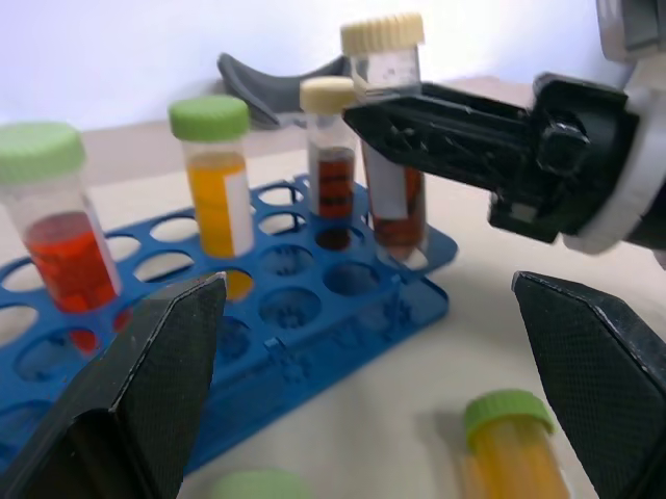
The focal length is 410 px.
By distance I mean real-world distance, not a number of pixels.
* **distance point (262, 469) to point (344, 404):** 4.5 centimeters
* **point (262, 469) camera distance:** 16.2 centimeters
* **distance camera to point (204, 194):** 19.9 centimeters
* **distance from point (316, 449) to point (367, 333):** 6.7 centimeters
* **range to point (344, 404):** 18.9 centimeters
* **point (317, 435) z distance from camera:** 17.5 centimeters
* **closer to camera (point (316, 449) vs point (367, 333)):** Point (316, 449)
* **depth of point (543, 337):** 8.8 centimeters
